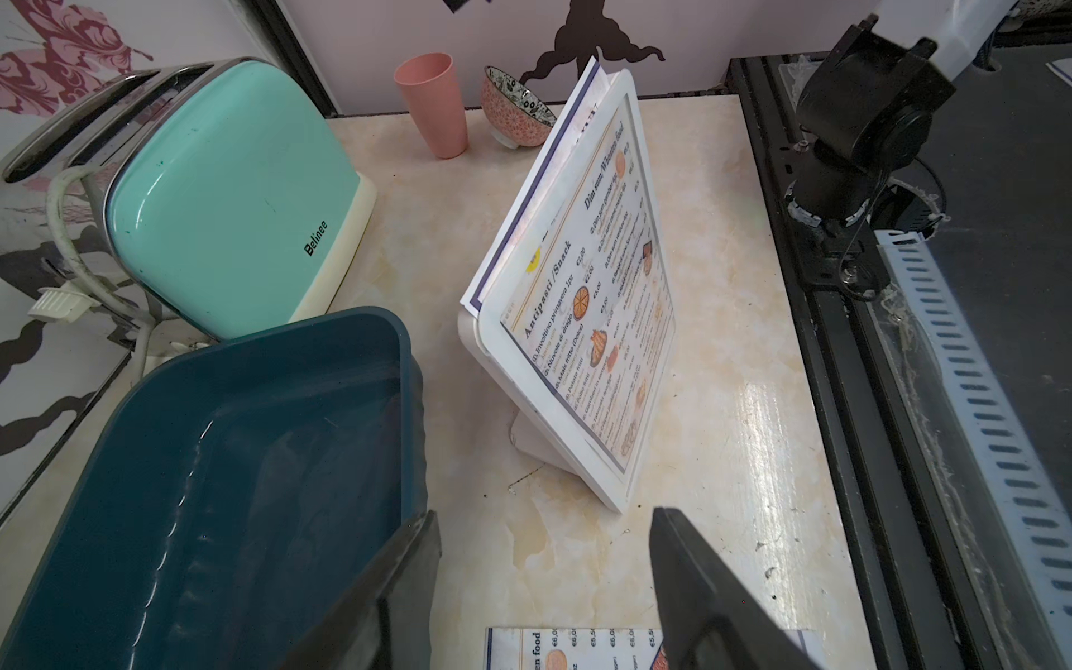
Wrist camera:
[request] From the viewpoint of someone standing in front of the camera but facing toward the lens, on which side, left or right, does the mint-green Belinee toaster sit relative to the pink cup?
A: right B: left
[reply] A
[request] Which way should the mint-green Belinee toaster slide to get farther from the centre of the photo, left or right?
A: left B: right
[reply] A
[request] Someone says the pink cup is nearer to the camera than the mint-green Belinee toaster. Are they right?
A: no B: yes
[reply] A
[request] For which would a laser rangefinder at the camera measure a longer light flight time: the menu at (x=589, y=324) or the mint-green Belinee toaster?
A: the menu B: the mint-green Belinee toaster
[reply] B
